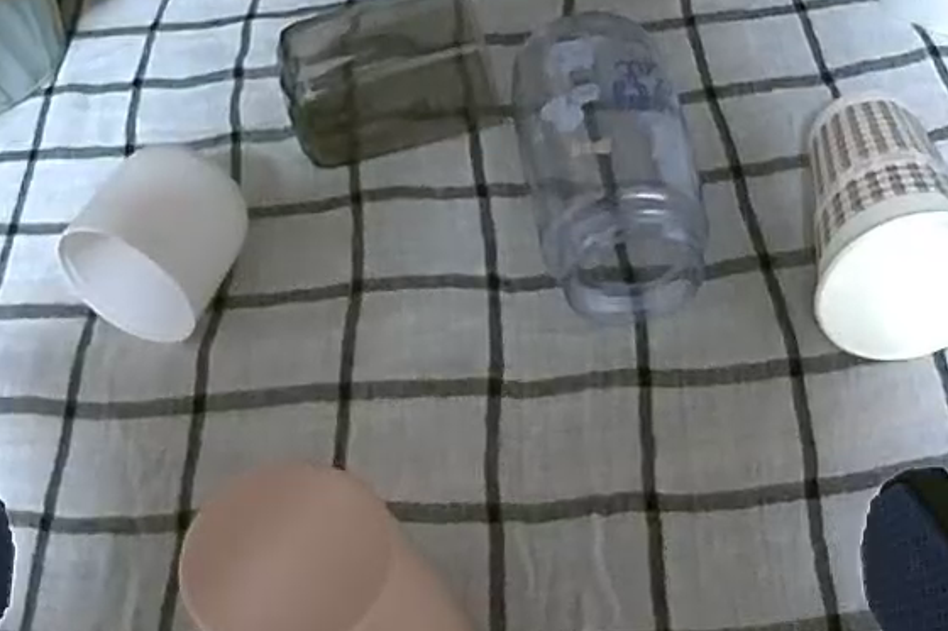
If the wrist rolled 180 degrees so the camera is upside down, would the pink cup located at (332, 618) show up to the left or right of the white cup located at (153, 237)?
Left.

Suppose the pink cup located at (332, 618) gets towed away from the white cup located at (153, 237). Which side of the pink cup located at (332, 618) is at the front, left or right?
Right.

